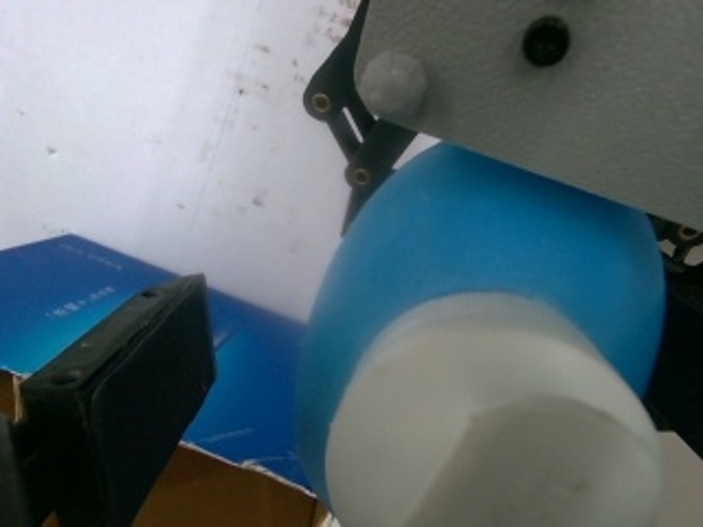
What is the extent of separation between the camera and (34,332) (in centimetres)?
24.4

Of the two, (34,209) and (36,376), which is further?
(34,209)

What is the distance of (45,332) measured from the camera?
0.247 metres

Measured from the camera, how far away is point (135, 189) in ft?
1.178

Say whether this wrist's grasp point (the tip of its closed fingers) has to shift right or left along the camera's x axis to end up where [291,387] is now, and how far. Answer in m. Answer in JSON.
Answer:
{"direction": "left", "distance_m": 0.050}

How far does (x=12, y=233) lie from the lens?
37.9 centimetres

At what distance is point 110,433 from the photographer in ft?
0.260

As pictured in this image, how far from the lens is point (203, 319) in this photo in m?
0.118

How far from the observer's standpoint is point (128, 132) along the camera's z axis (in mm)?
348

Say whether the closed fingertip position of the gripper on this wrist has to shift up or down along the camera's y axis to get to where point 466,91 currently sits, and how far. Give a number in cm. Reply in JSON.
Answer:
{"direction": "up", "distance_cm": 2.7}

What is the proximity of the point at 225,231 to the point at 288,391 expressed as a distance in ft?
0.461

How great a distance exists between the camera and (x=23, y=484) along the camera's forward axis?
6.5cm

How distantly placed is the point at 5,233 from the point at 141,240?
10.9cm

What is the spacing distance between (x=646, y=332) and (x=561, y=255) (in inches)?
0.98

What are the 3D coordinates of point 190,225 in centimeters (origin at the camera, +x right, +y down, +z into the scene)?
(-12.0, -2.9, 36.2)

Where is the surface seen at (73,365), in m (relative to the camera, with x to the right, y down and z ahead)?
(-0.046, 0.017, 0.081)

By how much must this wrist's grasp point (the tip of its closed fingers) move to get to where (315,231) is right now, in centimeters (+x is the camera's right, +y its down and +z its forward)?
(-4.1, -3.1, 24.0)

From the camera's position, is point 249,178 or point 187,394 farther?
point 249,178

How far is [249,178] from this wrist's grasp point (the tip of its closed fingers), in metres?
0.260

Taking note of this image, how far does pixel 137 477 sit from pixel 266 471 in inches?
5.42

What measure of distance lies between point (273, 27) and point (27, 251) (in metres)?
0.219

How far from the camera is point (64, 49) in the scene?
338mm

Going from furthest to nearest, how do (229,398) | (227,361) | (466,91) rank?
(227,361) > (229,398) > (466,91)

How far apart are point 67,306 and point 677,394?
0.955 ft

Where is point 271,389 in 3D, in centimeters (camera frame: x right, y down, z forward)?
(-4.5, 7.2, 27.4)

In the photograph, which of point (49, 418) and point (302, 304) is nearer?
point (49, 418)

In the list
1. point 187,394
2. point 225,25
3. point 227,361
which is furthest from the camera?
point 225,25
